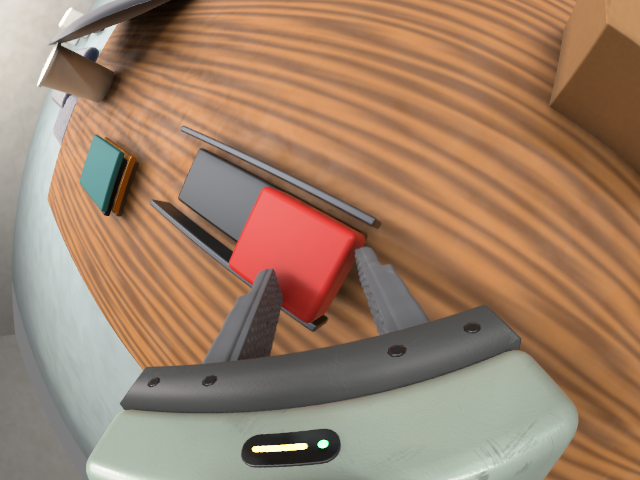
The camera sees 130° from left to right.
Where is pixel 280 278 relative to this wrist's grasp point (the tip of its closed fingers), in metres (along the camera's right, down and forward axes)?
(-0.026, 0.003, 0.006)

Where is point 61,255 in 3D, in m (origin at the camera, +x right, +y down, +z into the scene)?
(-2.866, 0.172, 2.184)

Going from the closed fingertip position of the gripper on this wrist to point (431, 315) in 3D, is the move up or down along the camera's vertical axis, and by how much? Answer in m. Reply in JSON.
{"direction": "down", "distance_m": 0.044}

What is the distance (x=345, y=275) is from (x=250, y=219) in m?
0.080

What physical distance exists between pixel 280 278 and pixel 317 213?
0.051 meters

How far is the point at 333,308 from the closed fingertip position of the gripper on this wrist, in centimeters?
9.0

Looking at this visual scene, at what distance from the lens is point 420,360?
0.190 ft

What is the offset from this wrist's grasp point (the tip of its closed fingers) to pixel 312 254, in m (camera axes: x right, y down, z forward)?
(-0.003, -0.014, -0.002)

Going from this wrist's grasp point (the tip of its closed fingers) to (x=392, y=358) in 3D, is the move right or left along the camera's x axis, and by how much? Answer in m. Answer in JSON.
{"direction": "right", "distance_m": 0.019}

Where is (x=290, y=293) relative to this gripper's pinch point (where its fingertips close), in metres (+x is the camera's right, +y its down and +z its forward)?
(-0.018, 0.013, 0.003)

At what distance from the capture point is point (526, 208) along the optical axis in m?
0.201

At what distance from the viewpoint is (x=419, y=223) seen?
0.776 ft

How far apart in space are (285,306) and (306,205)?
2.83 inches

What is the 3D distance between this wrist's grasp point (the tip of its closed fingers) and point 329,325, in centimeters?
9.9

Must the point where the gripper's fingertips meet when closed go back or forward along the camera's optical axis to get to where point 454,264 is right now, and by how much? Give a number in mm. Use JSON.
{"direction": "forward", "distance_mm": 40}

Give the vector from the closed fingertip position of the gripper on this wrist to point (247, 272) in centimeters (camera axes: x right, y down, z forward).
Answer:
(-5.1, 0.0, 1.5)

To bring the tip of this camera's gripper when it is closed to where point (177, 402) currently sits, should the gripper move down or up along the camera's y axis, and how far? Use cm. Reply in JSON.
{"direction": "down", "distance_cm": 1.9}

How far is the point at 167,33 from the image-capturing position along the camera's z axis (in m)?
0.397

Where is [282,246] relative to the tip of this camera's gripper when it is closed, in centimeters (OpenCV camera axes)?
(-2.4, -1.9, 0.6)

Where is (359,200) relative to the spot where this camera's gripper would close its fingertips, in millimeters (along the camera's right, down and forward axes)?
(38, -60, 72)
